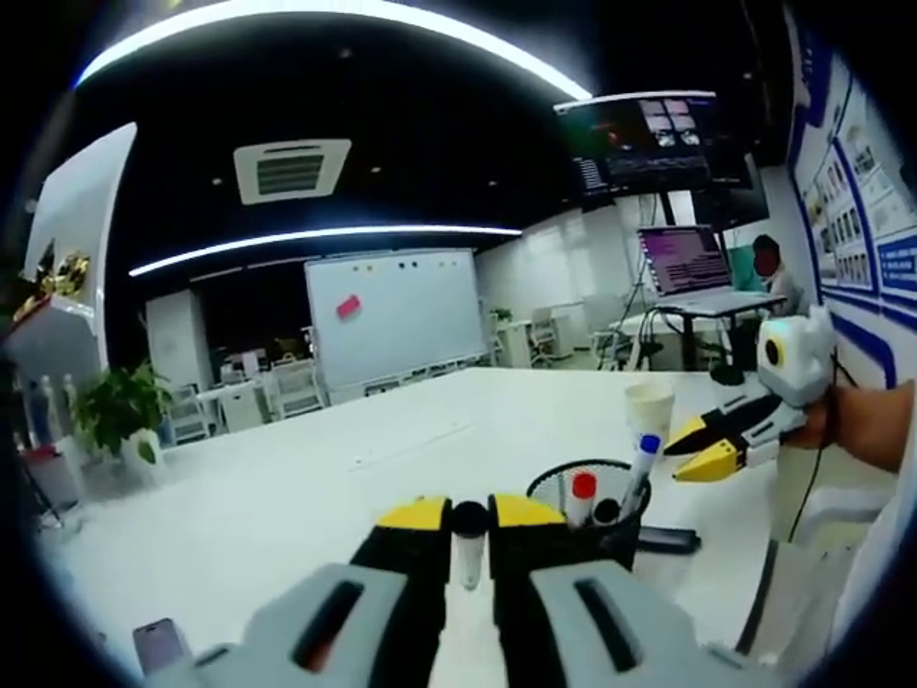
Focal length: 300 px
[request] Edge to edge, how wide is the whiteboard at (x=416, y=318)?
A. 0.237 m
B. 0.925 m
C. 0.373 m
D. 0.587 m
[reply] D.
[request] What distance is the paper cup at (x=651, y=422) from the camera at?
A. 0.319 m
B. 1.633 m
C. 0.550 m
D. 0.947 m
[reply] A.
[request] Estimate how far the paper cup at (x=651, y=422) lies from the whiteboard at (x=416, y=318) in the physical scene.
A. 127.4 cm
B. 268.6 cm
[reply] A.
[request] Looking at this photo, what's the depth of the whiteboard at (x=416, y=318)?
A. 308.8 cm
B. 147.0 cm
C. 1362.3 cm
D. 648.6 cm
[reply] B.
